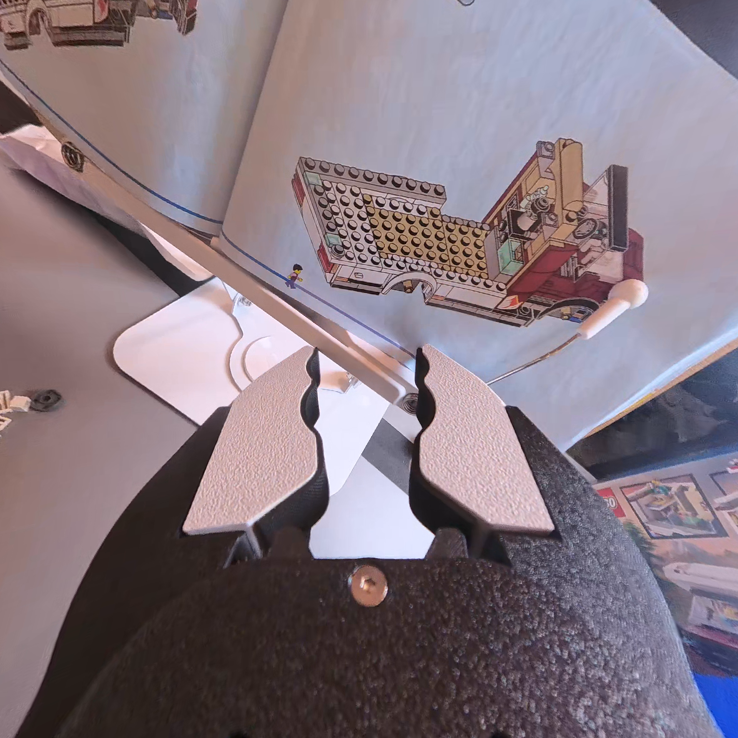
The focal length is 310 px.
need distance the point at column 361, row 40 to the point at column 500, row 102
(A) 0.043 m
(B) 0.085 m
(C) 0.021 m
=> A
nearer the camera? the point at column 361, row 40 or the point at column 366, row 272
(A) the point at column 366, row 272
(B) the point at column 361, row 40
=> B
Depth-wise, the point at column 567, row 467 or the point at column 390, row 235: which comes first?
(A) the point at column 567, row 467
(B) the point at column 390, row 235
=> A
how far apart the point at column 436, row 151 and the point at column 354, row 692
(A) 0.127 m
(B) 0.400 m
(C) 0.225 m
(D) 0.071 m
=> A
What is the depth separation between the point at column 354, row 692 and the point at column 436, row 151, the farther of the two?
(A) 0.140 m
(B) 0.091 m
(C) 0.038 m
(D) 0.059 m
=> D
